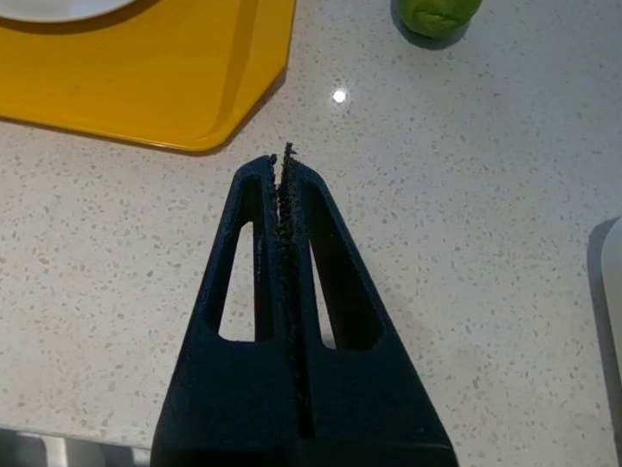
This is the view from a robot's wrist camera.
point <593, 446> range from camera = 11.9 inches.
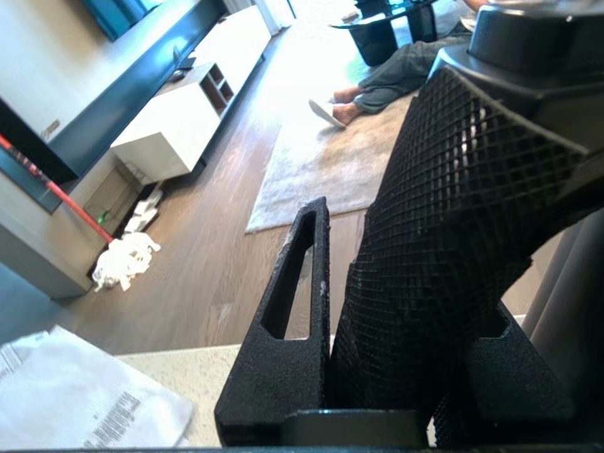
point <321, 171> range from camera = 85.8 inches.
